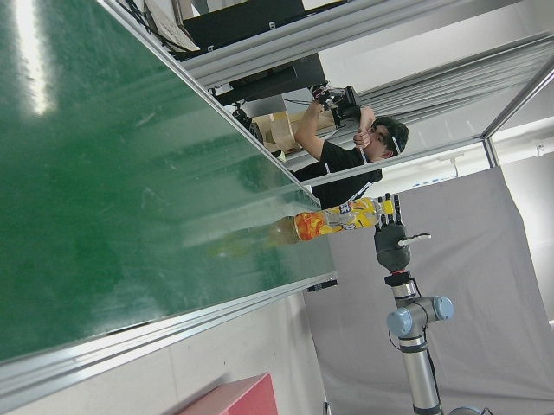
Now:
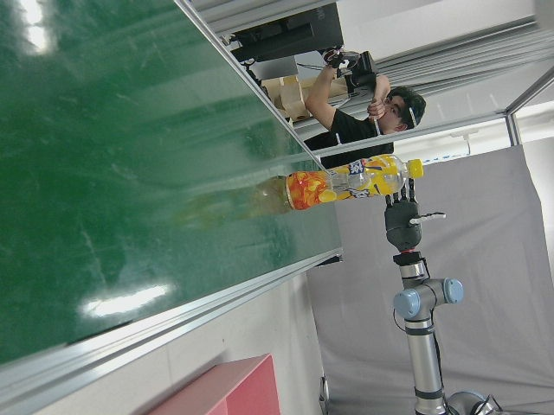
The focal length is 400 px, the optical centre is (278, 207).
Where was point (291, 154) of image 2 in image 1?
[283, 185]
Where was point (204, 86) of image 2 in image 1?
[199, 135]
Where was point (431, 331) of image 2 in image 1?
[424, 348]
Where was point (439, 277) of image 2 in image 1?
[430, 295]
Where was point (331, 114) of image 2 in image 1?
[320, 145]
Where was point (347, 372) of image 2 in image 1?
[349, 396]
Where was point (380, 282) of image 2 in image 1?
[375, 304]
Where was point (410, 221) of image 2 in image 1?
[398, 243]
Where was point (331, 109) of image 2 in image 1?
[320, 140]
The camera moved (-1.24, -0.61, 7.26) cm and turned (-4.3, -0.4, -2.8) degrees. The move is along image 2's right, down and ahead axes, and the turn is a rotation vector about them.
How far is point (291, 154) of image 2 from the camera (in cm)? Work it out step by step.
Same point in image 1: (283, 185)
Lens distortion: small
With the camera's turn undone = (283, 185) rotated by (4.3, 0.4, 2.8) degrees = (288, 155)
Parallax in x = 288 - 291 = -3 px, too small to triangulate
Estimated depth ≈ 76.0 cm
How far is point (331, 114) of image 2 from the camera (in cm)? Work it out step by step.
Same point in image 1: (320, 145)
Lens distortion: small
With the camera's turn undone = (320, 145) rotated by (4.3, 0.4, 2.8) degrees = (327, 116)
Parallax in x = 327 - 331 = -4 px, too small to triangulate
Estimated depth ≈ 184.6 cm
